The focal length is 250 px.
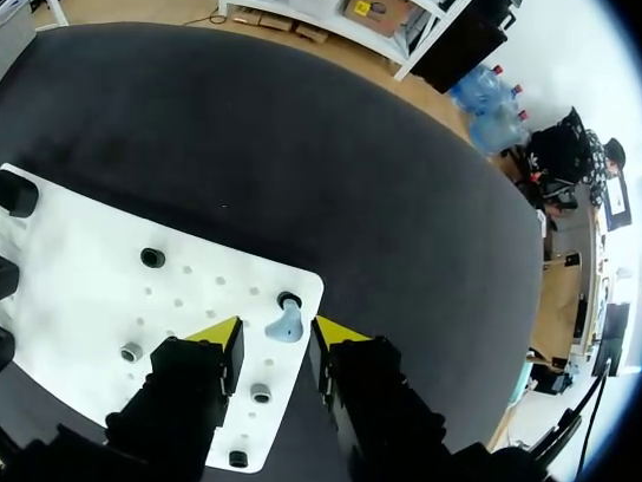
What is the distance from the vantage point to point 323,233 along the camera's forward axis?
0.158 meters

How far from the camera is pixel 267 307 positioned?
0.134 meters

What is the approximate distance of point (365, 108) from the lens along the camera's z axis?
0.605 feet

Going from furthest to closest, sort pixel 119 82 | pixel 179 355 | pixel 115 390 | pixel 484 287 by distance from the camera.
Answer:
pixel 484 287
pixel 119 82
pixel 115 390
pixel 179 355

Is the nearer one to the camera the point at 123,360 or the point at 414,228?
the point at 123,360

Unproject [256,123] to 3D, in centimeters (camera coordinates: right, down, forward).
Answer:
(-4.2, -8.1, 15.4)

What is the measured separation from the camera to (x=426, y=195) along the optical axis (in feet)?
0.628

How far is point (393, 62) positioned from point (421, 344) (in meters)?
1.669

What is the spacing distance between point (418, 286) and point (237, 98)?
0.192 m

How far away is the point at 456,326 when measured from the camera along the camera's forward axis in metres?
0.189

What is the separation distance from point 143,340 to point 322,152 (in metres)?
0.167

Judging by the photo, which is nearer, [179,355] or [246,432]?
[179,355]

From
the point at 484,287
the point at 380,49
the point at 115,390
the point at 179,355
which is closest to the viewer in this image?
the point at 179,355

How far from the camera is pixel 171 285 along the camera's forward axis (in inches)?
4.67

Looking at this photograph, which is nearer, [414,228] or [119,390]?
[119,390]

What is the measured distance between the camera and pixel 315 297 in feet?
0.470

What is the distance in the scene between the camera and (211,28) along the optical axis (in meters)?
0.153

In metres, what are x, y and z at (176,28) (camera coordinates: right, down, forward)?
(-0.127, -0.201, 0.140)

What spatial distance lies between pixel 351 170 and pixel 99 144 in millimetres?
186

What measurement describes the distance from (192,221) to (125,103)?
4.54 inches

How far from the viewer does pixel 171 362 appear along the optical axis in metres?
0.066

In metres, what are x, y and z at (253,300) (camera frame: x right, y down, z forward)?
(-0.037, 0.033, 0.132)

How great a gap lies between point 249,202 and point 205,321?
75 millimetres
